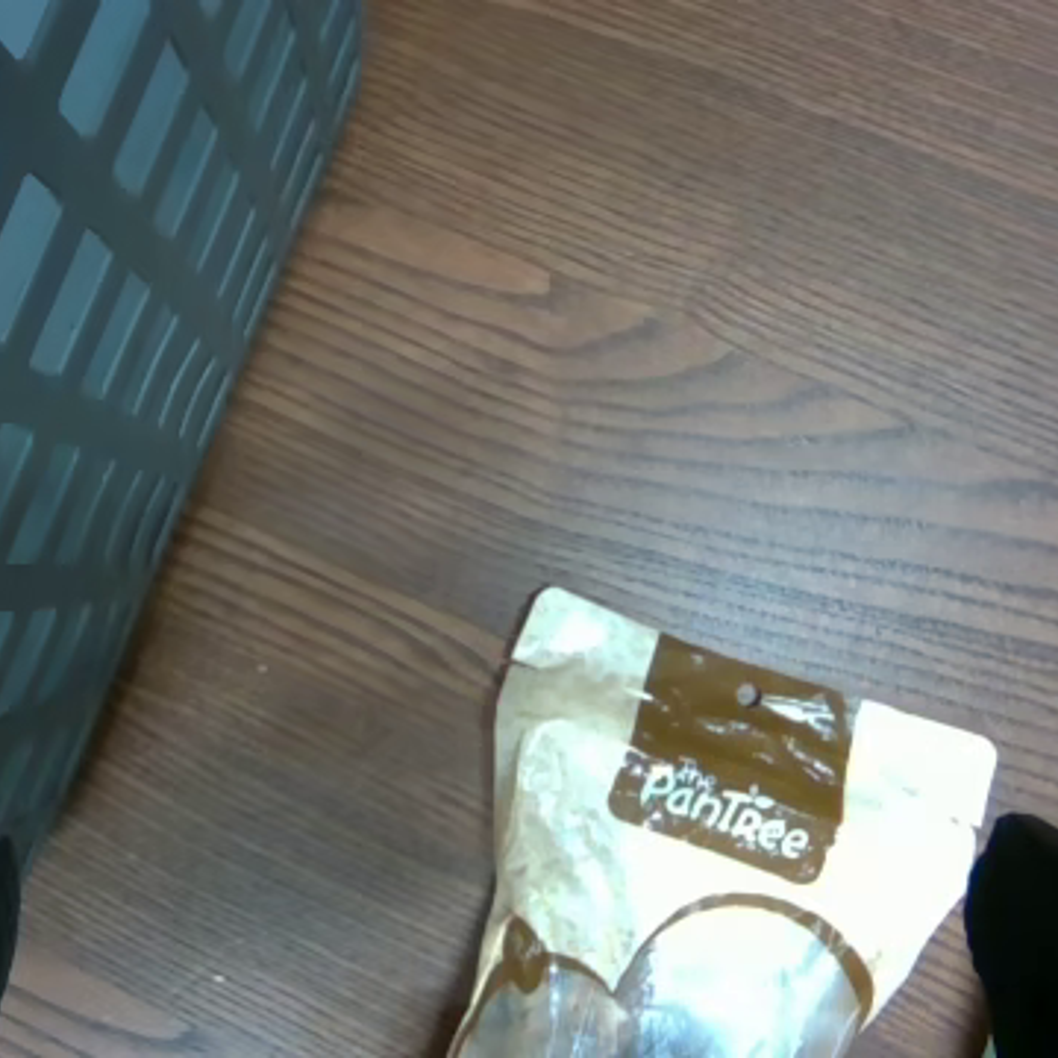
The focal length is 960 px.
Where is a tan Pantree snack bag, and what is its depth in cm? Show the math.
Location: (733, 836)
Edges: (494, 819), (933, 929)
Apparent size = √((933 - 494)² + (929 - 819)²) = 453 px
Real size ≈ 14.3 cm
Distance = focal length · real size / apparent size = 960 · 14.3 / 453 = 30.3 cm
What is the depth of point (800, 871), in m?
0.298
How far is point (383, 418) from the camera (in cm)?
33.1
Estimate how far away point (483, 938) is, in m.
0.317
